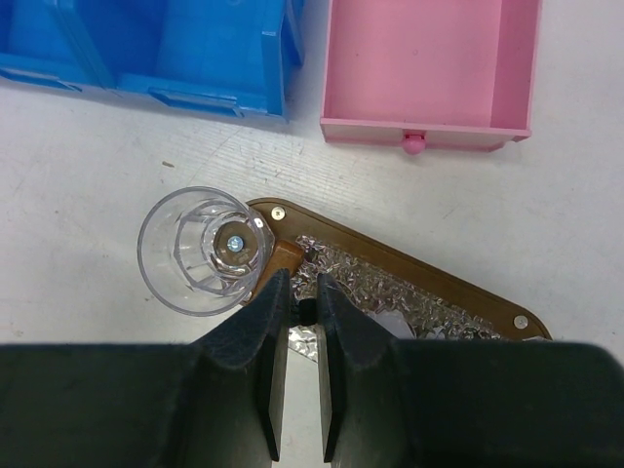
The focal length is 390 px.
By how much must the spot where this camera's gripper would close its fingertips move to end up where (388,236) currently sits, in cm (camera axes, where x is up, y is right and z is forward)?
(1.5, 7.4, 20.0)

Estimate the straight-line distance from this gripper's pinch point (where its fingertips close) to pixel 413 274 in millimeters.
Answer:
197

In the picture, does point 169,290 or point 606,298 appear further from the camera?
point 606,298

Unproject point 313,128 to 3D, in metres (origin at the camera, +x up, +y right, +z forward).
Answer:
(0.096, 0.003, 0.352)

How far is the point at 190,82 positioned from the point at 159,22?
2.31 inches

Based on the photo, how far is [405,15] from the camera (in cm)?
33.7

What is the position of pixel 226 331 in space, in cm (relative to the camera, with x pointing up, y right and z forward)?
(-2.2, -1.9, 8.7)

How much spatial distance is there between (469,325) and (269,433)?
0.703ft

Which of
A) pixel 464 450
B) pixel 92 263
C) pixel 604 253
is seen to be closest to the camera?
pixel 464 450

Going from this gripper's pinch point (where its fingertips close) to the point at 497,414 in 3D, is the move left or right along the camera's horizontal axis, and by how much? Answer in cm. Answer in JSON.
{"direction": "right", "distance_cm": 1.8}

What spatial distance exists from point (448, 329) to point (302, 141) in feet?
0.665

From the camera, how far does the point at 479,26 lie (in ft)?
1.090

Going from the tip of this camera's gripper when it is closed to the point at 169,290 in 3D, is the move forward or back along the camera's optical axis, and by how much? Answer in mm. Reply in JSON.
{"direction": "forward", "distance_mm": 110}

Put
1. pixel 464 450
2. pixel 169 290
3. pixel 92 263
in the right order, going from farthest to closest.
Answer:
pixel 92 263 → pixel 169 290 → pixel 464 450

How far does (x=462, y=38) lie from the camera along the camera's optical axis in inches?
13.14

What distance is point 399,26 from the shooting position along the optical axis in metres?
0.338

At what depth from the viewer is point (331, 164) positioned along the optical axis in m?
0.352

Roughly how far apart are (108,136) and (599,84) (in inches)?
17.69

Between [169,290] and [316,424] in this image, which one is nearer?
[169,290]

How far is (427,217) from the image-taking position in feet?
1.136

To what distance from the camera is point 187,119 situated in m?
0.361

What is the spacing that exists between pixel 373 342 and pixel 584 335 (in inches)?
13.92

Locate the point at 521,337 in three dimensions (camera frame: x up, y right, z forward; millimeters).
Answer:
(-88, 176, 316)

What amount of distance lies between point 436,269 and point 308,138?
0.532 feet

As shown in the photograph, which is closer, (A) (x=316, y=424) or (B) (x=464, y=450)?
(B) (x=464, y=450)

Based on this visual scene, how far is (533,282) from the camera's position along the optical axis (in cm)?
34.0

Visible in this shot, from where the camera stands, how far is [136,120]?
0.366m
